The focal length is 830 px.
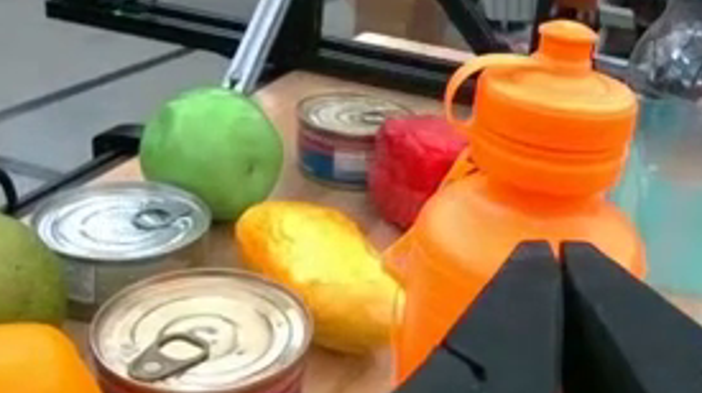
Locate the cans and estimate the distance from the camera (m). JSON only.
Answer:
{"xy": [192, 345], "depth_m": 0.342}

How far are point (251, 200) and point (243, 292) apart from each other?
13.3cm

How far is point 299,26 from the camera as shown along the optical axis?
2.577ft

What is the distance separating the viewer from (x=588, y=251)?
0.324ft

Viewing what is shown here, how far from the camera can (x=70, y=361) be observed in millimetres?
300

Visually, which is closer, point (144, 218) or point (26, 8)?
point (144, 218)

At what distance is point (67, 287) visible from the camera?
409mm

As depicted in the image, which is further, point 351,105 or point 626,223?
point 351,105

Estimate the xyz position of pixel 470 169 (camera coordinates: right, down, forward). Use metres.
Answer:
(0.039, -0.009, 0.264)

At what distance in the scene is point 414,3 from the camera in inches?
129.01

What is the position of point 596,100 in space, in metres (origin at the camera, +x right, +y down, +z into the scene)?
(0.068, -0.026, 0.222)

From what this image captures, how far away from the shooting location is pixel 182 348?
0.34m

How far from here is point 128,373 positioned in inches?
12.85

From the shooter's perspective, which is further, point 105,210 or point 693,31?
point 105,210

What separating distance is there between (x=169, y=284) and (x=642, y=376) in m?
0.33

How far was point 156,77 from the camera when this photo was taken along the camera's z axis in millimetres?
2966

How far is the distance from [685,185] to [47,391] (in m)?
0.27

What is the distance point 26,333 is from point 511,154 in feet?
0.59
